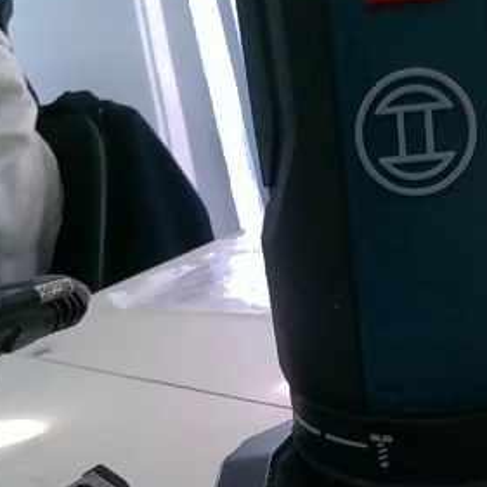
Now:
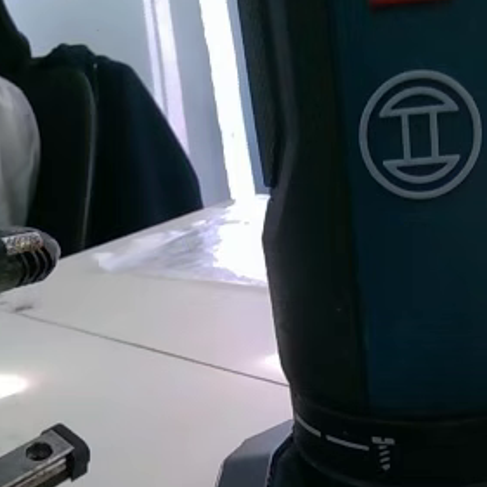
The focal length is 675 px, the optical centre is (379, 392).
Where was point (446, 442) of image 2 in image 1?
moved
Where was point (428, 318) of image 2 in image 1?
moved
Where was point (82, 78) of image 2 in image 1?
[89, 124]
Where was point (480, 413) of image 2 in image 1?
moved
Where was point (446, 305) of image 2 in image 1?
moved
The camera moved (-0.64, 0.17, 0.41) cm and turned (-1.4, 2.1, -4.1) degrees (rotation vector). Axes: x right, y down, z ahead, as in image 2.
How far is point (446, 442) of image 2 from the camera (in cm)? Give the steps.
Same point in image 1: it moved, so can't triangulate
Depth ≈ 7.2 cm
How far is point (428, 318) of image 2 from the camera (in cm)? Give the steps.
Same point in image 1: it moved, so can't triangulate
Depth ≈ 6.9 cm
